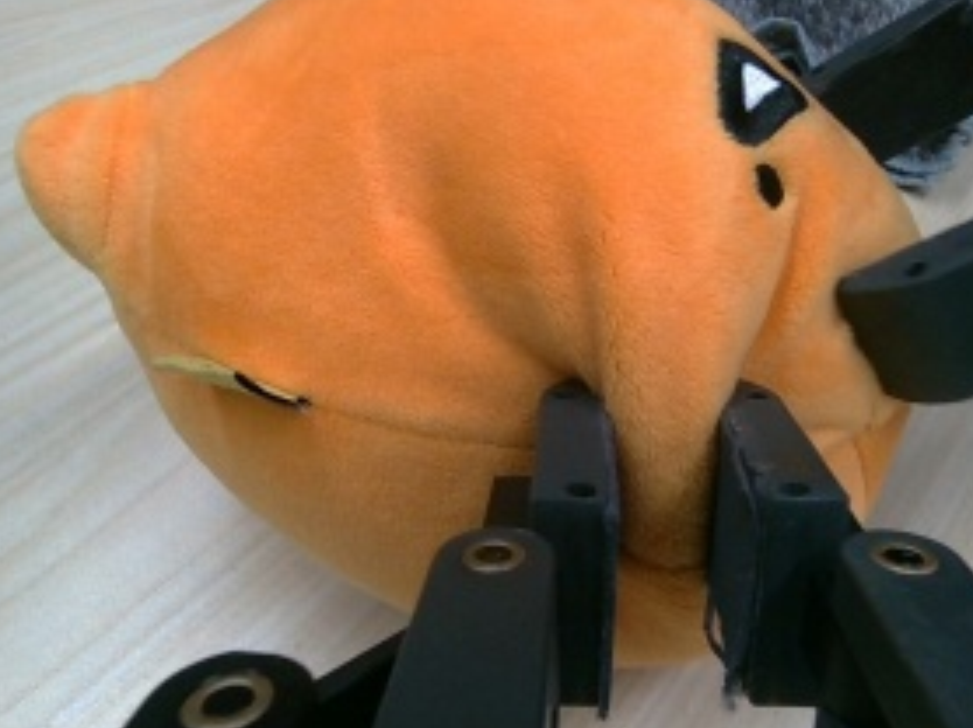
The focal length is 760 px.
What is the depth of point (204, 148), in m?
0.099
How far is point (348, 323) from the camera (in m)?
0.093
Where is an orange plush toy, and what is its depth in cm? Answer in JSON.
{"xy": [449, 197], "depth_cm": 10.6}
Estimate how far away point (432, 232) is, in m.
0.102
